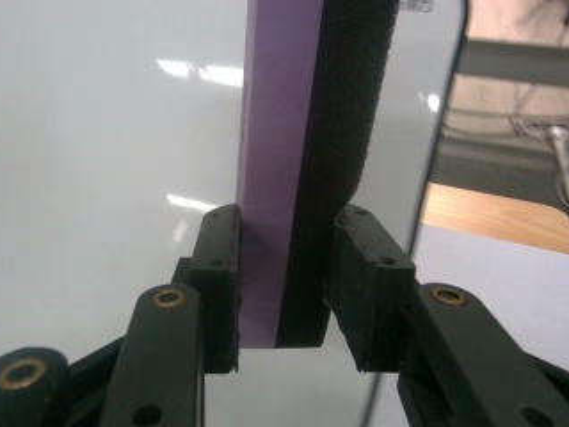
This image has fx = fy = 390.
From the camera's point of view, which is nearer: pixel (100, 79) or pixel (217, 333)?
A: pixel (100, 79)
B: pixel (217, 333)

B: pixel (217, 333)

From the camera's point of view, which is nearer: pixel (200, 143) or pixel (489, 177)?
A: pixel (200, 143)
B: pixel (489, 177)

A: pixel (200, 143)

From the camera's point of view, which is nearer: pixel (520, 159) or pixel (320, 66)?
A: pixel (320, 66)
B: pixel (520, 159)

A: pixel (320, 66)

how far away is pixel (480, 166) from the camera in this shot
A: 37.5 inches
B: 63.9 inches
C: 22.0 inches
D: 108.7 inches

B: 63.9 inches

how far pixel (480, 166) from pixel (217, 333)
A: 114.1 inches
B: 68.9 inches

B: 68.9 inches

